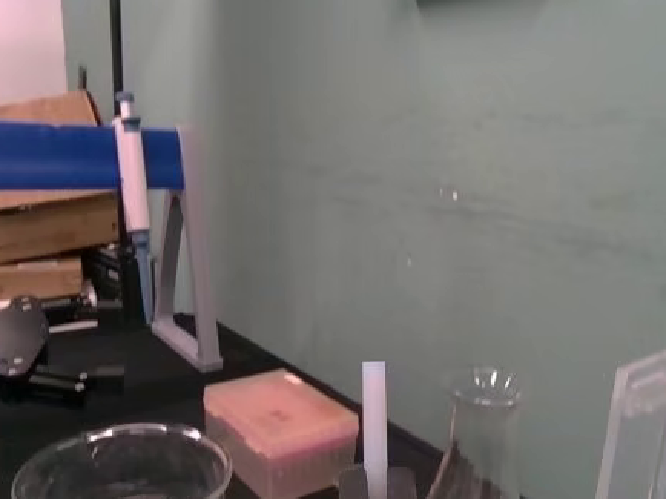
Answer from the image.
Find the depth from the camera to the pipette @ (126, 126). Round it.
Around 62cm.
